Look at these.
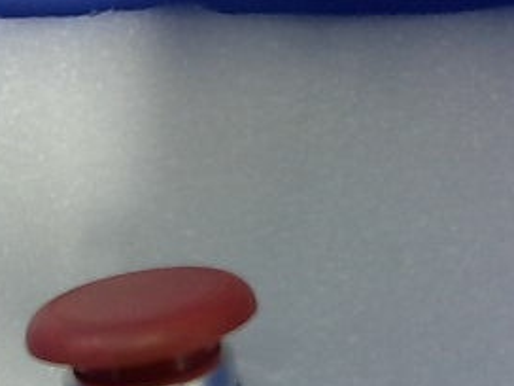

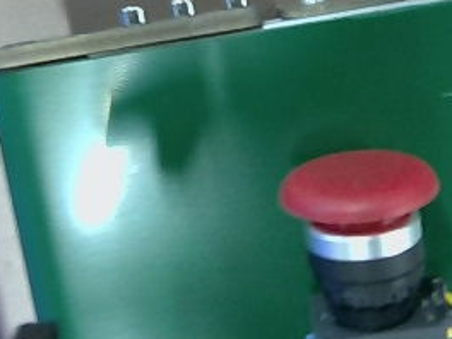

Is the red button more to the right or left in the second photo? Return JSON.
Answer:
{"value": "right"}
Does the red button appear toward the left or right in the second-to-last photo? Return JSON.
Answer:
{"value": "left"}
